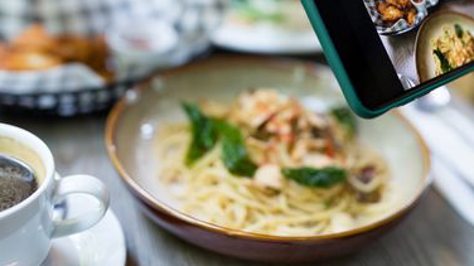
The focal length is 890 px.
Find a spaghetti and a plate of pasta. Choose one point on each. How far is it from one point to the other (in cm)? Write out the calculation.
Spaghetti: at (271, 168), depth ≈ 65.5 cm
Plate of pasta: at (265, 160), depth ≈ 66.8 cm
Difference across the image ≈ 0.6 cm
Depth difference = 66.8 - 65.5 = 1.3 cm
Total distance = √(difference across the image² + depth difference²) = √(0.6² + 1.3²) = 1.4 cm
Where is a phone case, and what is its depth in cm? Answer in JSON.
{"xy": [338, 62], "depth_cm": 53.4}
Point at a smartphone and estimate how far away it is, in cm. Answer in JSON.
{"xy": [407, 19], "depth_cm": 56.8}
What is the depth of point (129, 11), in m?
0.863
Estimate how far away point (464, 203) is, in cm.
67.7
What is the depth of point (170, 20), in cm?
85.2
